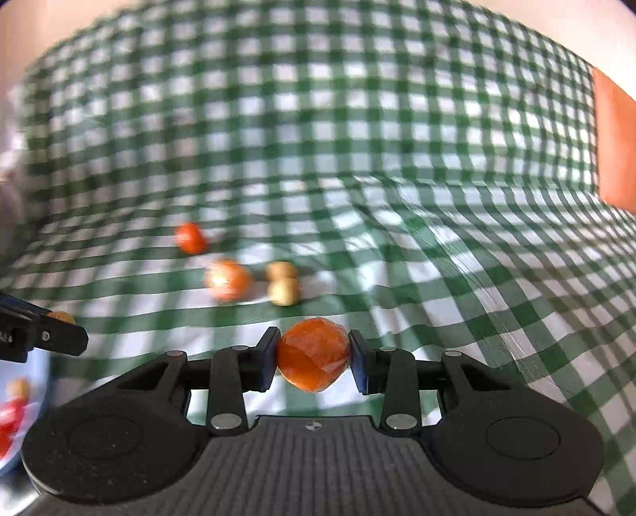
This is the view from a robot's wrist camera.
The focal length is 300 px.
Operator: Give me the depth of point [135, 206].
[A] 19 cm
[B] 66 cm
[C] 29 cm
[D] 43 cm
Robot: D
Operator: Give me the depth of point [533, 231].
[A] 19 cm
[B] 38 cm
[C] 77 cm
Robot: B
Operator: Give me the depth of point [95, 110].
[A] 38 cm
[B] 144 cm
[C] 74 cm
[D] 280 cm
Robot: A
